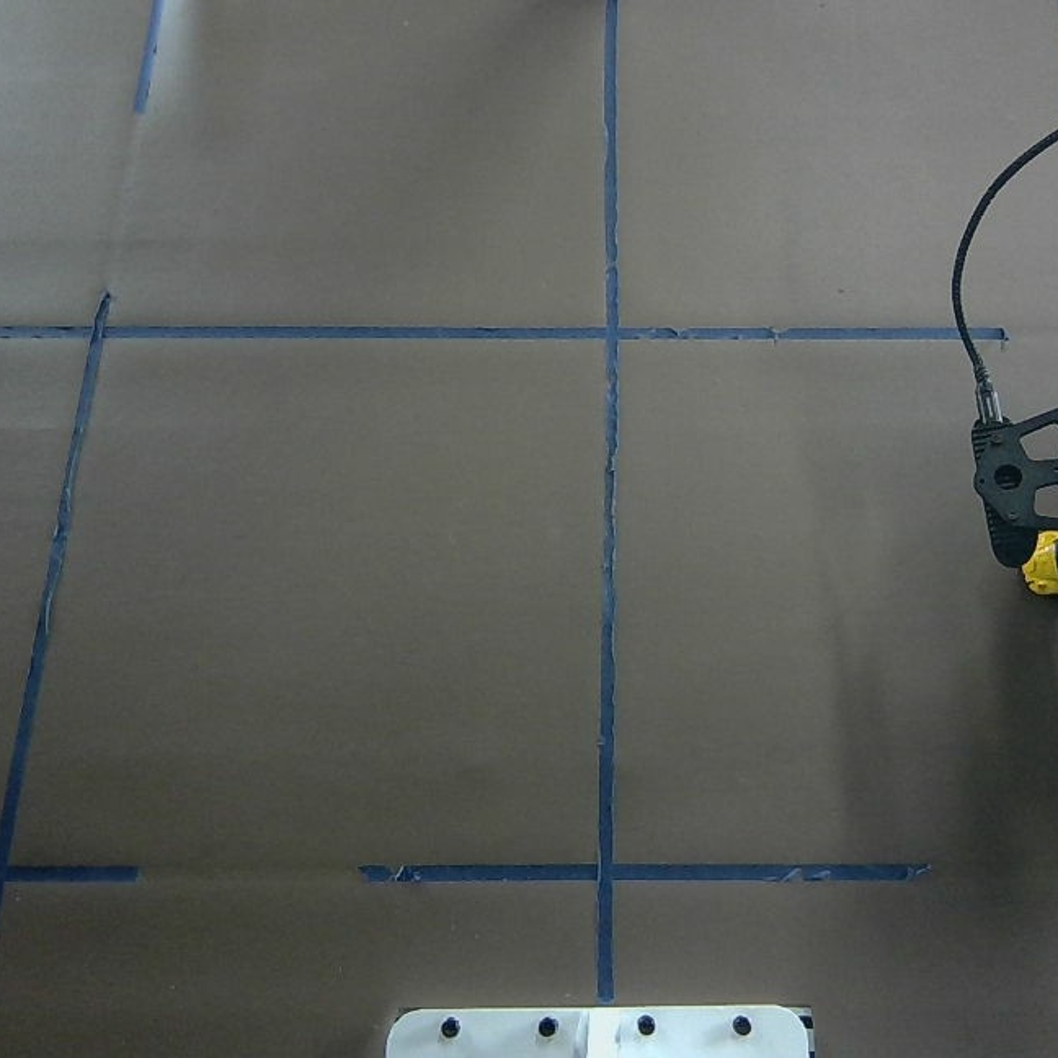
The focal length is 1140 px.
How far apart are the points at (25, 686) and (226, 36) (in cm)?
56.4
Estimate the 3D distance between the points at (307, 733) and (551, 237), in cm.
42.8
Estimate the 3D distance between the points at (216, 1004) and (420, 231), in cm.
58.1
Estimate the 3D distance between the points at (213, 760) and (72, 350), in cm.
34.8
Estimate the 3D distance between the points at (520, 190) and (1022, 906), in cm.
65.5
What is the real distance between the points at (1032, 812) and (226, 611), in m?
0.578
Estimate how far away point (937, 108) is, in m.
0.977
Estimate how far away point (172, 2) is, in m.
1.002
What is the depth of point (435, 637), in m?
0.814
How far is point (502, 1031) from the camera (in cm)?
70.7
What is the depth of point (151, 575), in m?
0.824
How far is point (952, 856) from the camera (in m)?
0.762
